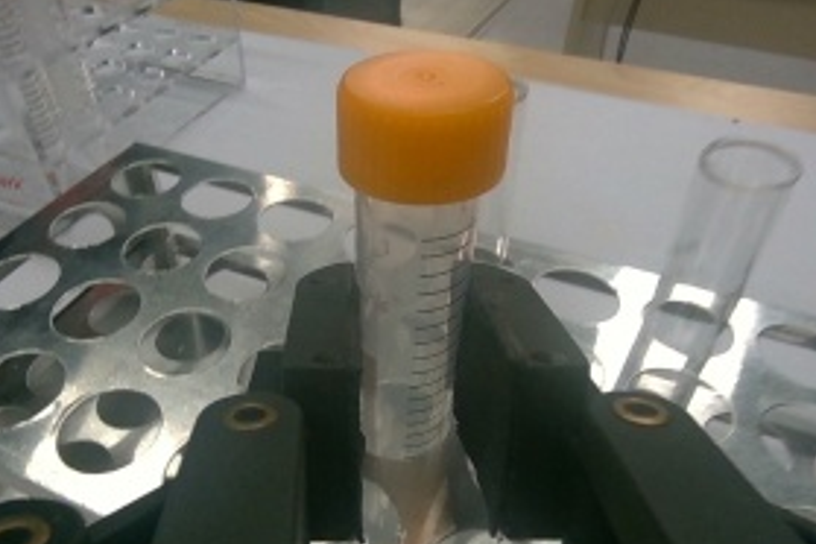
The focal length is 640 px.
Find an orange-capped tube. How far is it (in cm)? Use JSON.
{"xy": [425, 100], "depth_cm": 6.6}
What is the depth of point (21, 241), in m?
0.154
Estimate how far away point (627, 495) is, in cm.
6.3
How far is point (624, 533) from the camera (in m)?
0.063
